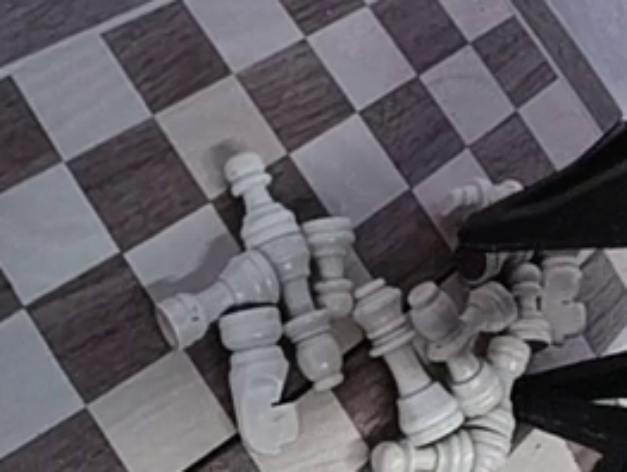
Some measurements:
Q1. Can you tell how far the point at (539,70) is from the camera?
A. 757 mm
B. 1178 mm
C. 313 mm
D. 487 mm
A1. C

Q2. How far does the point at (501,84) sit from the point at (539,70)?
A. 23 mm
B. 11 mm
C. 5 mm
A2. A

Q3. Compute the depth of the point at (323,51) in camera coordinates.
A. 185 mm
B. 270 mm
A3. B

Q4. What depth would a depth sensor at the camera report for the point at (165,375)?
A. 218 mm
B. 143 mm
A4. A

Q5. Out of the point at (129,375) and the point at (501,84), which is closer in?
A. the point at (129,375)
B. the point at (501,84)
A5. A

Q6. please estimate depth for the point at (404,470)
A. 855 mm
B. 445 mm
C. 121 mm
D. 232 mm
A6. D

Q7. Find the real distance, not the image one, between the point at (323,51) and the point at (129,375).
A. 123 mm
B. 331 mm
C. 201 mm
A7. A

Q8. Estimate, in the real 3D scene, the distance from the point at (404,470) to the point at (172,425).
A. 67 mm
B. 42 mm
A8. A

